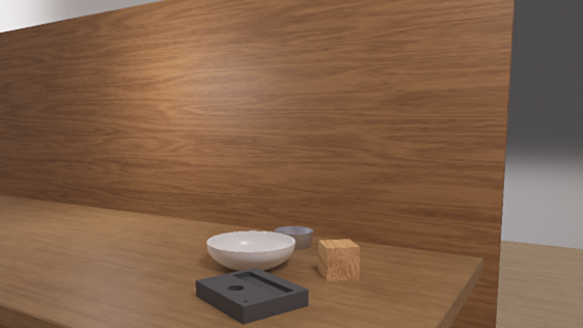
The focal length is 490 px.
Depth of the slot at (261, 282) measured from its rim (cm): 0.7 cm
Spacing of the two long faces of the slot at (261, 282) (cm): 3.0 cm
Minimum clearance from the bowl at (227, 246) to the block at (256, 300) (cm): 2.1 cm
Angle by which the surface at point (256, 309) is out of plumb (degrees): 0°
